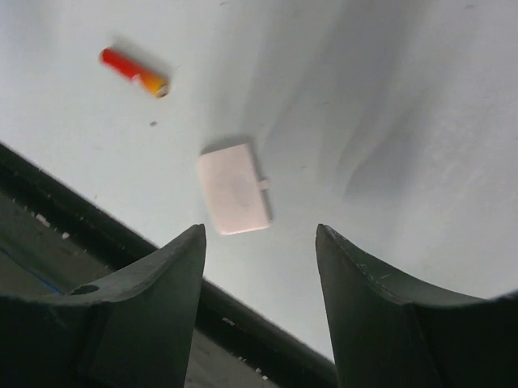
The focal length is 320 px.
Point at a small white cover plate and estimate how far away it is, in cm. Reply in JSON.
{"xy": [233, 188], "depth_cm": 18.2}
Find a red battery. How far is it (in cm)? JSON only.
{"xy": [133, 72], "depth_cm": 17.5}
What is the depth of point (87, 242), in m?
0.250
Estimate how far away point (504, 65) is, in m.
0.122
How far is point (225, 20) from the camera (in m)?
0.157
